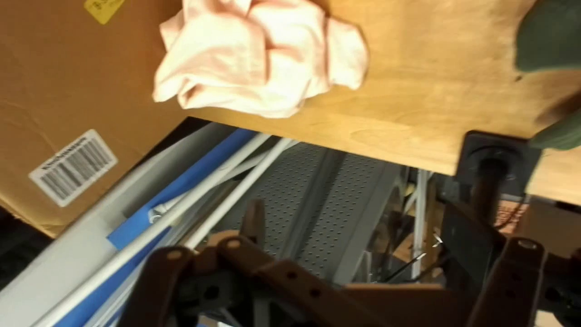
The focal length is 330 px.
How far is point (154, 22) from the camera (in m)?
0.411
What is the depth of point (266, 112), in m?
0.410
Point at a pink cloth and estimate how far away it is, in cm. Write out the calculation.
Pixel: (261, 53)
Edge pixels: (163, 58), (367, 58)
Apparent span = 367 - 163 = 204 px
True span ≈ 22.3 cm
Distance = focal length * true span / apparent span = 330 * 22.3 / 204 = 36.1 cm
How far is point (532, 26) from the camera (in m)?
0.265
